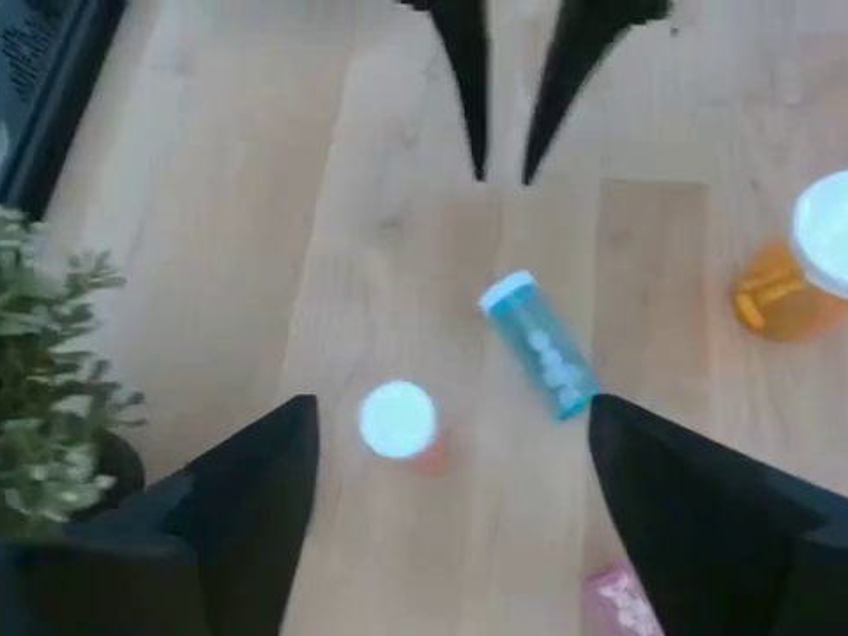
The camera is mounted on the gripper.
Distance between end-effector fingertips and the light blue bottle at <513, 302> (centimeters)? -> 13.8
